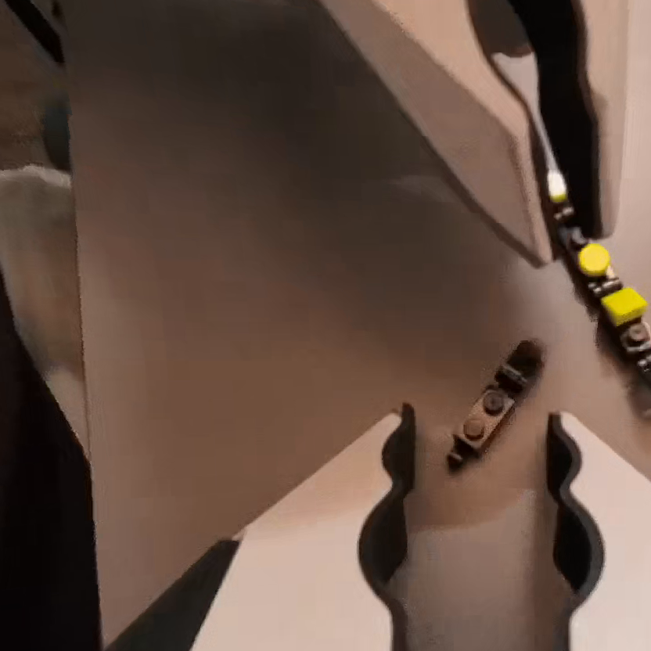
| pixel 115,290 or pixel 407,469 nearer camera | pixel 407,469 |
| measured distance pixel 36,422 to pixel 407,469 | 11.1 centimetres |
| pixel 36,422 depth | 18.9 centimetres |
| pixel 101,620 depth estimate | 16.1 centimetres |
| pixel 115,290 to pixel 101,620 dist | 9.1 centimetres |
